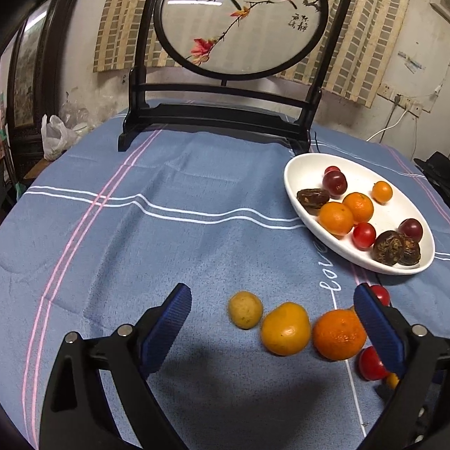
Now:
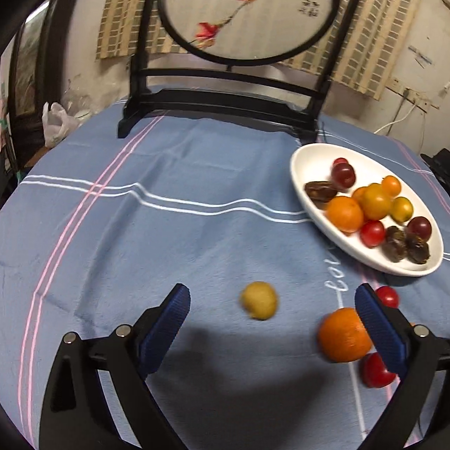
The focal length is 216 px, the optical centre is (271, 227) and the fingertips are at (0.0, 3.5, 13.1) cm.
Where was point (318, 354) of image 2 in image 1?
[316, 353]
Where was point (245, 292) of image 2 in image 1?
[244, 293]
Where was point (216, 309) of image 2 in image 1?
[217, 309]
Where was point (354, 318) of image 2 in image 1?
[350, 316]
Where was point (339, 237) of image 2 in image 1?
[331, 240]
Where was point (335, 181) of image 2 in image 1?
[327, 188]
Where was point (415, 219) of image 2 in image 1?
[406, 221]
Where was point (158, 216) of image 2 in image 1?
[161, 225]
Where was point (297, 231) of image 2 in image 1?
[292, 237]
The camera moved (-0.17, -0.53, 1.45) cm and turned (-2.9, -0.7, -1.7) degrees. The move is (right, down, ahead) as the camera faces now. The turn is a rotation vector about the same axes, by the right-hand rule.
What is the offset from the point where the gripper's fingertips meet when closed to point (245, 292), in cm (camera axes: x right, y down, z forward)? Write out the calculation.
Same point in image 1: (244, 293)
Lens distortion: small
Without the rotation = (244, 293) rotated by (2.9, 0.7, 1.7) degrees = (245, 280)
Disparity in y = 280 - 292 = -12 px
Pixels from centre = 280 - 227 = 53 px
Depth = (focal length * move down - pixels from centre * move ahead) / disparity = (216 * (-0.53) - 53 * 1.45) / (-12) = (-114.48 - 76.85) / (-12) = -191.33 / (-12) = 15.9 cm
Right of the camera = (x - centre x) * depth / focal length = (245 - 271) * 15.9 / 216 = -1.9 cm
Down from the camera = (y - centre y) * depth / focal length = (292 - 227) * 15.9 / 216 = 4.8 cm
From the fingertips = (right, down, depth) - fingertips = (-1.9, 4.8, 15.9) - (0.0, 3.5, 13.1) = (-1.9, 1.3, 2.8) cm
Between the fingers? no
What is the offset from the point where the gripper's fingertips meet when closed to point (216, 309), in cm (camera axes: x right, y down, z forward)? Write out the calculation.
Same point in image 1: (217, 309)
Lens distortion: small
Without the rotation = (217, 309) rotated by (2.9, 0.7, 1.7) degrees = (219, 295)
Disparity in y = 295 - 309 = -14 px
Pixels from centre = 295 - 227 = 68 px
Depth = (focal length * move down - pixels from centre * move ahead) / disparity = (216 * (-0.53) - 68 * 1.45) / (-14) = (-114.48 - 98.6) / (-14) = -213.08 / (-14) = 15.2 cm
Right of the camera ~ -4.2 cm
Down from the camera ~ 6.2 cm
From the fingertips = (right, down, depth) - fingertips = (-4.2, 6.2, 15.2) - (0.0, 3.5, 13.1) = (-4.2, 2.7, 2.1) cm
Between the fingers? no
